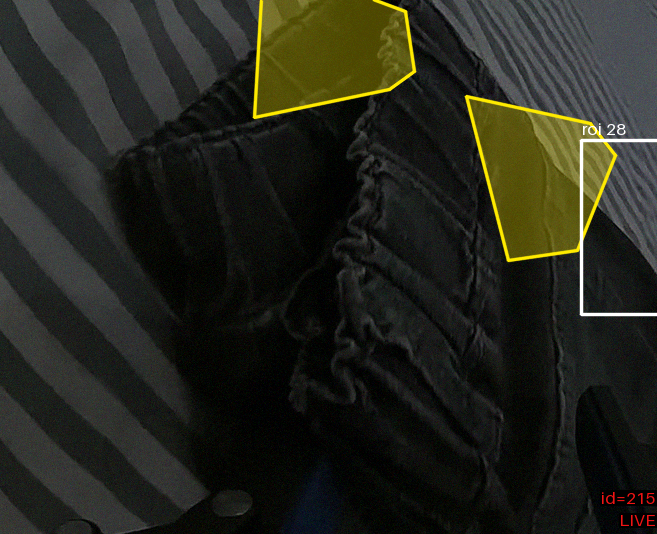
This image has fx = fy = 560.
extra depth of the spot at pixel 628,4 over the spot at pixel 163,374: 37.3 cm
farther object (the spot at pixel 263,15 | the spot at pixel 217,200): the spot at pixel 263,15
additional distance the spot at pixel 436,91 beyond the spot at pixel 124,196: 2.8 cm
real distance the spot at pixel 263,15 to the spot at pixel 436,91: 6.2 cm
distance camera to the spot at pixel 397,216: 12.3 cm
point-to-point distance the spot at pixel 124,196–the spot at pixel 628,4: 59.3 cm
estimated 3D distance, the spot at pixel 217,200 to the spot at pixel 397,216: 4.2 cm
